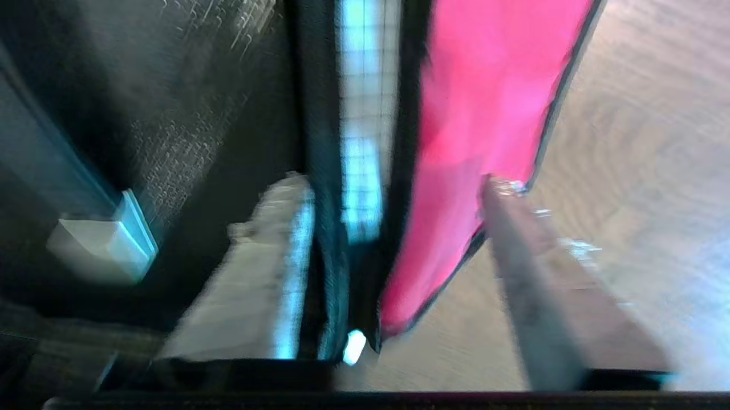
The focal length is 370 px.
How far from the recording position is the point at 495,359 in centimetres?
33.8

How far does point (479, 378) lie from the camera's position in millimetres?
358

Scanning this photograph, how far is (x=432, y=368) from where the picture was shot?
35.5 centimetres

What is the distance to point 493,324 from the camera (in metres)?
0.313

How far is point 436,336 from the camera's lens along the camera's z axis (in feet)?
1.081

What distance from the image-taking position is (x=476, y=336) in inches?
12.72
